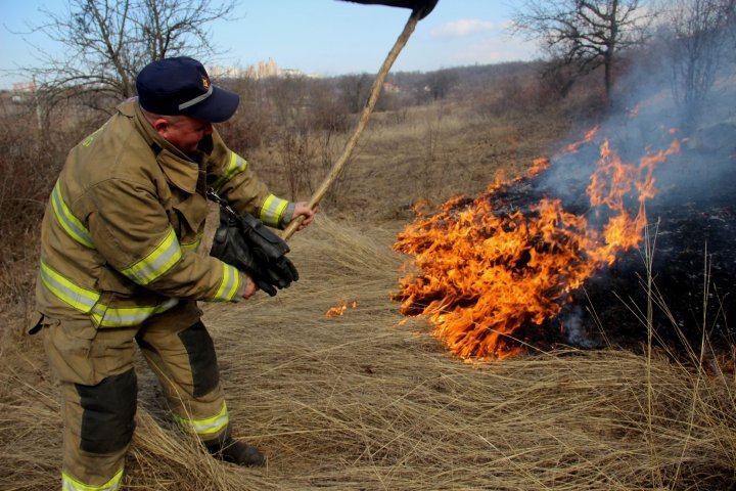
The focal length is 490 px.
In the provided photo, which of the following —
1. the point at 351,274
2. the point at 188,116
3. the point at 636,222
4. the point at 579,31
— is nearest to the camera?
the point at 188,116

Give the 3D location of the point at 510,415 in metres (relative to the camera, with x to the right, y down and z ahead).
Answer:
(0.88, 1.06, 3.03)

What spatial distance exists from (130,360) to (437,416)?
1.80 metres

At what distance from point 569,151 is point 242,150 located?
8.29m

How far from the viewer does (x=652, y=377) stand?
3066 millimetres

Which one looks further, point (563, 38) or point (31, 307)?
point (563, 38)

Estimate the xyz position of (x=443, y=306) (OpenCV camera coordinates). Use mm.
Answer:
(666, 539, 4332)

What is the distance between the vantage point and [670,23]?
9.33 m

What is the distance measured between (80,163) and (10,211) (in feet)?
20.6

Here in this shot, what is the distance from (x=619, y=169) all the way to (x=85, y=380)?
555 cm

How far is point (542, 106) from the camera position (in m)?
21.1

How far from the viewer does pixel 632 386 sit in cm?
302

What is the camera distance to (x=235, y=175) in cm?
287

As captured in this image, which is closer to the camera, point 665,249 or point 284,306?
point 665,249

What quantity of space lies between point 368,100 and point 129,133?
1.49 meters

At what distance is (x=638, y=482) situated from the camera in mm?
2326

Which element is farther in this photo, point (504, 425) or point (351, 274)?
point (351, 274)

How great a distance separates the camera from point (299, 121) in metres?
11.9

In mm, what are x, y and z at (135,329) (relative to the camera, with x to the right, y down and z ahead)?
(-1128, 409, 2371)

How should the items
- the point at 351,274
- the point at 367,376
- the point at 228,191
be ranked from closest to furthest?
the point at 228,191 < the point at 367,376 < the point at 351,274

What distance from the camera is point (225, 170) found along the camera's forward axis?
2.79 meters

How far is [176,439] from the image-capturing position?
2.76m

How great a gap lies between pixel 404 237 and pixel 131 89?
632 centimetres
